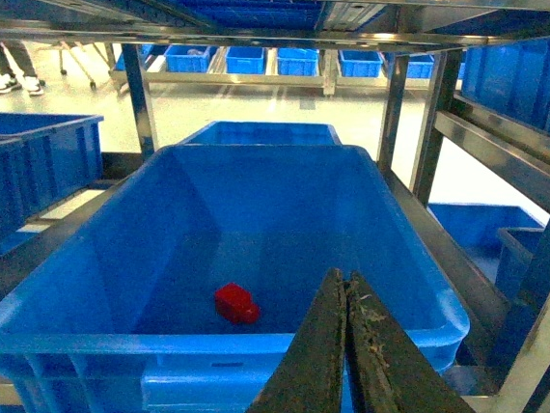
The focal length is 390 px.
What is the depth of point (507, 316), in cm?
39.8
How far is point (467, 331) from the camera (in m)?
0.251
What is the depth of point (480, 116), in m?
0.840
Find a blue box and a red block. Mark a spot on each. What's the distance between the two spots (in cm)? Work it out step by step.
Blue box: pixel (113, 319), depth ≈ 40.3 cm
Red block: pixel (234, 305), depth ≈ 46.9 cm
Difference across the image ≈ 11.6 cm
Depth difference = 46.9 - 40.3 = 6.6 cm
Straight-line distance = √(difference across the image² + depth difference²) = √(11.6² + 6.6²) = 13.3 cm
